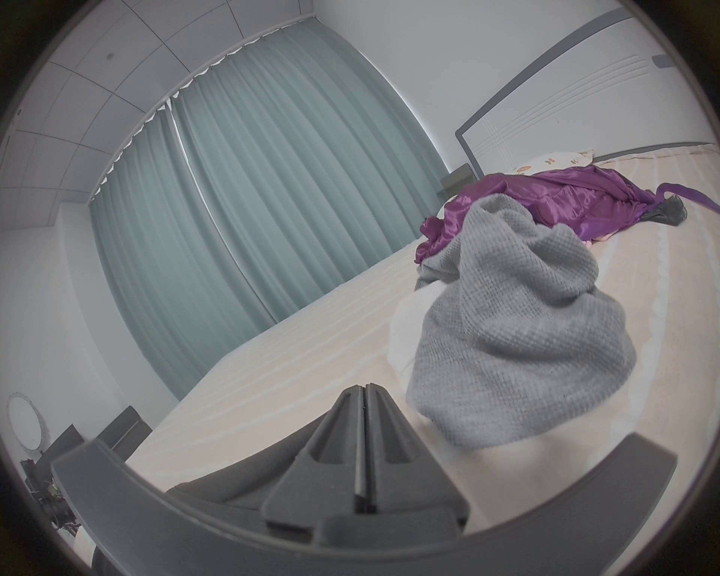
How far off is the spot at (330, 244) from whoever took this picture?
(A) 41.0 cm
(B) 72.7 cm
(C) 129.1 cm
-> C
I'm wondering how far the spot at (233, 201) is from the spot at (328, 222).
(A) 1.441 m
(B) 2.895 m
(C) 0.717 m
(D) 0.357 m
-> C
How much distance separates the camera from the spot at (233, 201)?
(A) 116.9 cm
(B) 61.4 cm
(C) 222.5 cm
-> A
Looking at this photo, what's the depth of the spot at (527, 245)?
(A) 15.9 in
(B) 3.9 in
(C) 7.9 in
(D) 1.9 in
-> B
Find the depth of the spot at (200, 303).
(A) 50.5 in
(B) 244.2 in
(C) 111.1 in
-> A
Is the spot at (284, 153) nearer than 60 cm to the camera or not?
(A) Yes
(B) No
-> B
